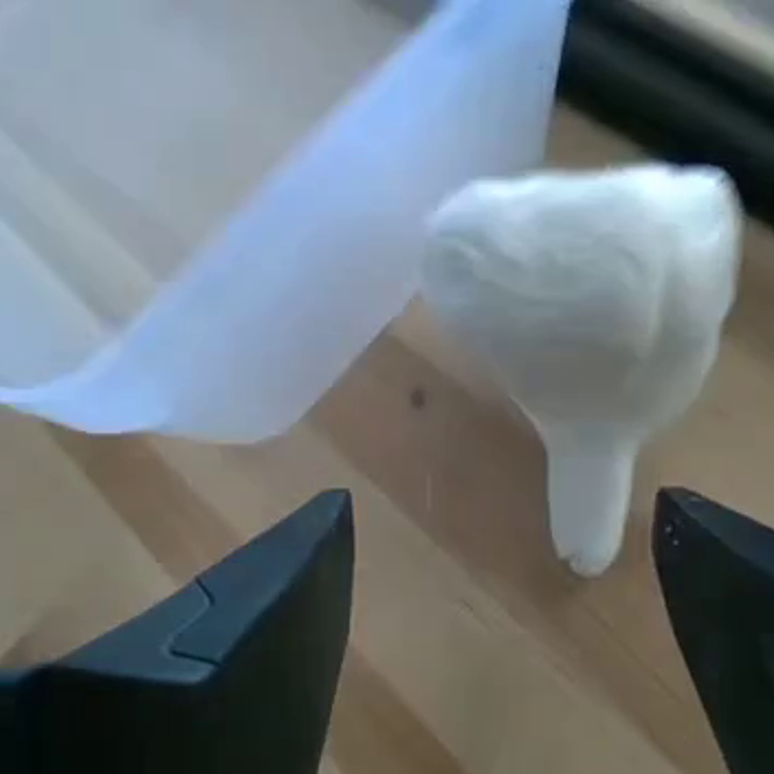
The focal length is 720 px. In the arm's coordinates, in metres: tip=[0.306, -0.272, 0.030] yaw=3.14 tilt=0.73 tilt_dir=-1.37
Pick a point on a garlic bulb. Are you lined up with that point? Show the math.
Garlic bulb: at (590, 297)
Spot straight below the gripper: (535, 551)
Error right in the image ≈ 0.013 m
Error up in the image ≈ 0.029 m
Image right, in the arm's axes = (cos(yaw), sin(yaw)) = (cos(3.14), sin(3.14)) = (-1.000, 0.002)
Image up, in the arm's axes = (-sin(yaw), cos(yaw)) = (-0.002, -1.000)
Move = error right × image right + error up × image up = 0.013 × (-1.000, 0.002) + 0.029 × (-0.002, -1.000) = (-0.013, -0.029) m
Target = tip + move = (0.306, -0.272) + (-0.013, -0.029) = (0.293, -0.301) m
Distance to move = √((-0.013)² + (-0.029)²) = 0.032 m
Lined up (within 0.02 m)? 0.032 ≥ 0.02, so no
